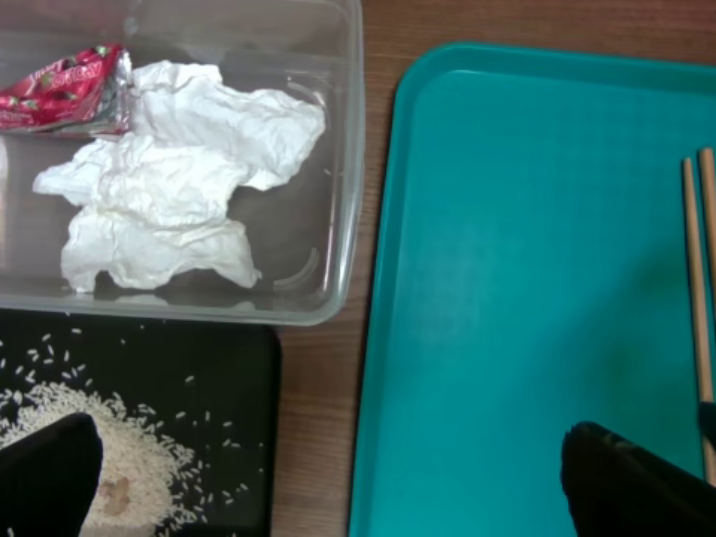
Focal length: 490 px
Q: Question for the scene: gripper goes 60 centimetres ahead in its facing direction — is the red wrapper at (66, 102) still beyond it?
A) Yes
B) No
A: B
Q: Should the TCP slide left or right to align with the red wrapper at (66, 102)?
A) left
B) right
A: A
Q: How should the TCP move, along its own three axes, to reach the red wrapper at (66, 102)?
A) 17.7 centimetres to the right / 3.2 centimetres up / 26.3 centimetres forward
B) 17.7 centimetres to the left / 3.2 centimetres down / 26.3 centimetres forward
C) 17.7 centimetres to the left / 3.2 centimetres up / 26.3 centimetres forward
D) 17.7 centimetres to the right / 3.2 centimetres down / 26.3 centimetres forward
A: C
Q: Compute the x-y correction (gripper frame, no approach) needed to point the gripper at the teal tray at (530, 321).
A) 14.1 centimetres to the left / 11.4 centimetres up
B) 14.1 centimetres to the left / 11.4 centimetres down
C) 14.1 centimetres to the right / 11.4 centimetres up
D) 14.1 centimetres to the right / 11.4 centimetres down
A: D
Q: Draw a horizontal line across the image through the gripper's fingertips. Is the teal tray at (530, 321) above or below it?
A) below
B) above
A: B
